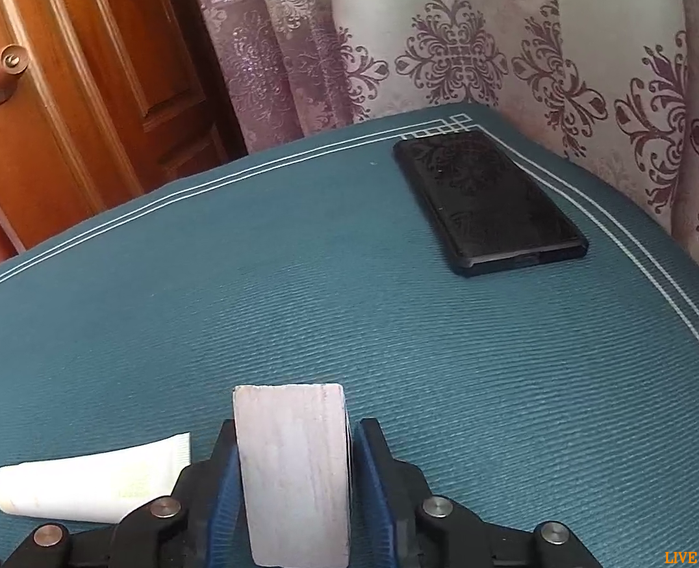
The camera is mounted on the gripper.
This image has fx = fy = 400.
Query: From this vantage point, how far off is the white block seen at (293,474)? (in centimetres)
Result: Approximately 9.3cm
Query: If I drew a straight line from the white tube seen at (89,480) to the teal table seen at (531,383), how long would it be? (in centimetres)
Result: Approximately 16.9cm
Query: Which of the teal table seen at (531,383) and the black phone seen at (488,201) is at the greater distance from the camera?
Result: The black phone
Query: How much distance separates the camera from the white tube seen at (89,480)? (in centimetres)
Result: Approximately 10.9cm
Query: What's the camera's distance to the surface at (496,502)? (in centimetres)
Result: Approximately 10.5cm
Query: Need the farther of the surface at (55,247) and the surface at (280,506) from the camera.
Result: The surface at (55,247)
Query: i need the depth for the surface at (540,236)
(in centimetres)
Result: Approximately 18.6cm
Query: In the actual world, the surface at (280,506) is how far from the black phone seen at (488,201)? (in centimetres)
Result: Approximately 19.1cm
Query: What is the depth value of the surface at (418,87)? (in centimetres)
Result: Approximately 34.8cm
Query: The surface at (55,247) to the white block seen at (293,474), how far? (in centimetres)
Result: Approximately 36.3cm
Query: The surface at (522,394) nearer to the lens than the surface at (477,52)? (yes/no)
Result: Yes
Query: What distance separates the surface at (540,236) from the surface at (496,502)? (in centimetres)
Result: Approximately 13.2cm
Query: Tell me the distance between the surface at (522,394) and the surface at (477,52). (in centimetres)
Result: Approximately 32.7cm
